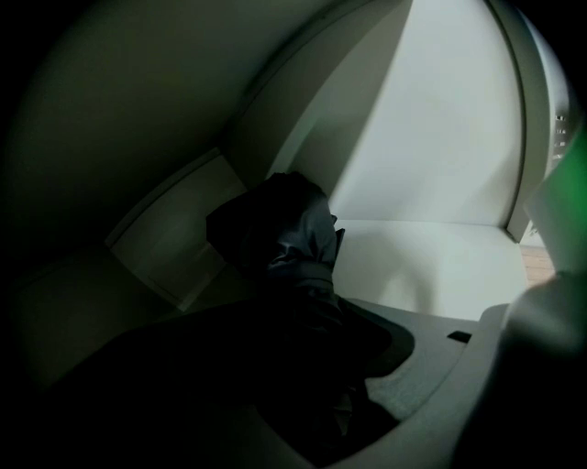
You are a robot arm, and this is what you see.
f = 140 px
> Can you tell how far the spot at pixel x=188, y=172 is from the camera? Give it in metres.
0.216 m
> How much farther from the camera is the spot at pixel x=174, y=182 than the spot at pixel x=376, y=170? Give it in metres.
0.084 m
> From where this photo was taken, how far away is the spot at pixel x=301, y=158? Give it in metres.
0.161 m
